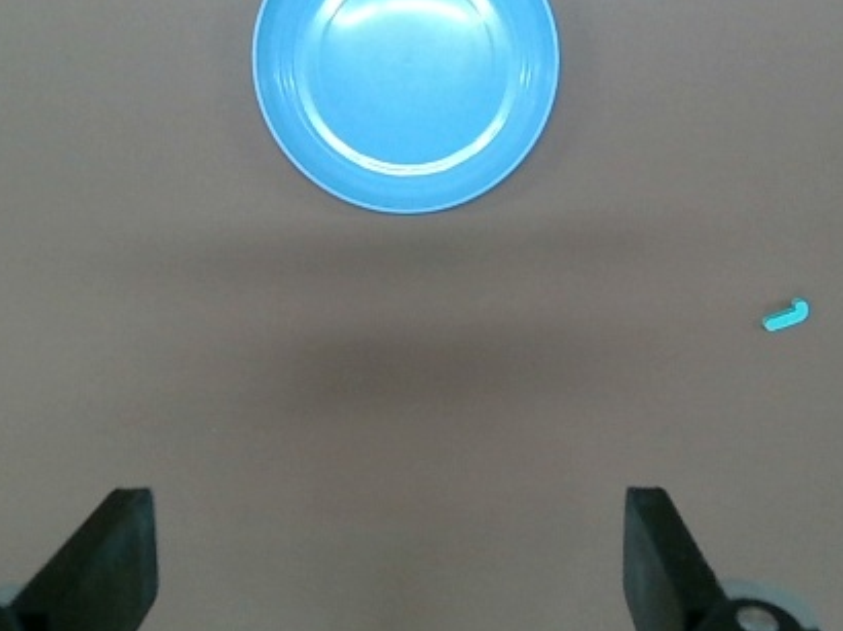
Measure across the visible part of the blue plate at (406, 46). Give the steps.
True size ~ 19.6 cm
Edges: (253, 58), (558, 58)
Apparent size = 558 - 253 = 305 px
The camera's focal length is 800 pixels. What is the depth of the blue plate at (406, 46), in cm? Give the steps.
Distance from the camera = focal length * true size / apparent size = 800 * 19.6 / 305 = 51.4 cm
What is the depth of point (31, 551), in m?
0.589
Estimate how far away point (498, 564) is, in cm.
60.0
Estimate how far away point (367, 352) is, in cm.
56.9
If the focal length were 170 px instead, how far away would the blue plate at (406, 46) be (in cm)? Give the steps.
Distance from the camera = focal length * true size / apparent size = 170 * 19.6 / 305 = 10.9 cm
